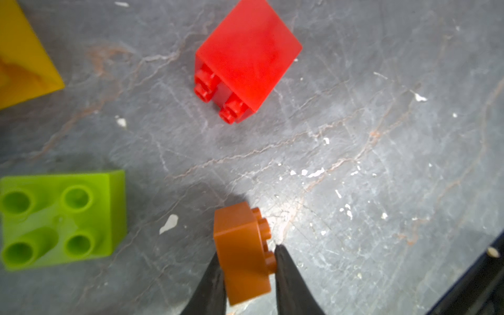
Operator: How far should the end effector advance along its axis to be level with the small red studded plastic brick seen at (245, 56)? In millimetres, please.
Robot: Looks like 21mm.
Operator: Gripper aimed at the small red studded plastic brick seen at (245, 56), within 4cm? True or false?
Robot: False
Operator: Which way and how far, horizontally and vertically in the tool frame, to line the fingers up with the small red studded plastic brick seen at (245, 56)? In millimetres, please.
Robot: Move the gripper 2mm to the left and 91mm up.
